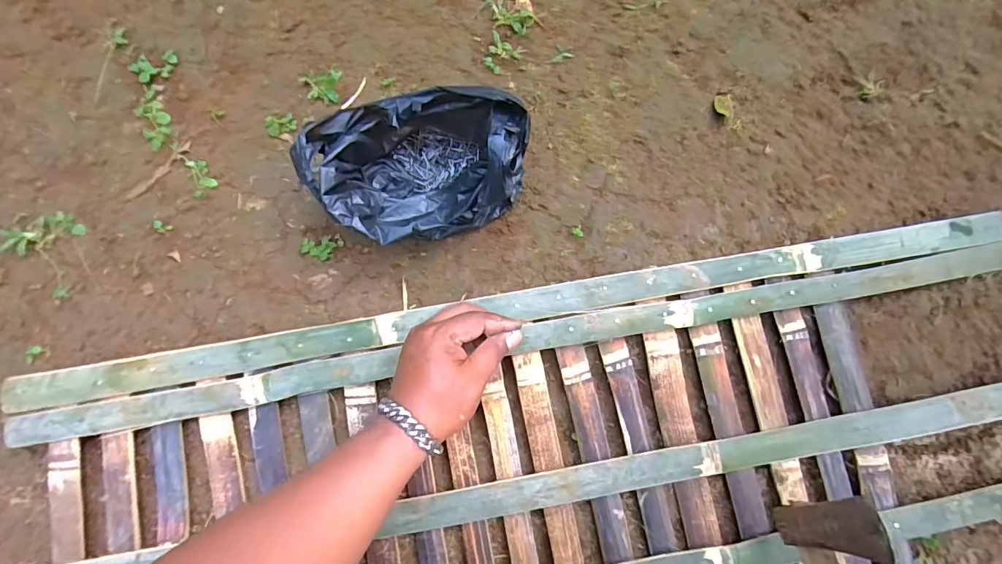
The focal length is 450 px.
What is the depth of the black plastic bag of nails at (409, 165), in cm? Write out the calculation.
Edges: (298, 177), (530, 118)
True size: about 23.0 cm
Size in pixels = sqrt((530 - 298)^2 + (177 - 118)^2) = 239 px
Depth = focal length * true size / size in pixels = 450 * 23.0 / 239 = 43.3 cm
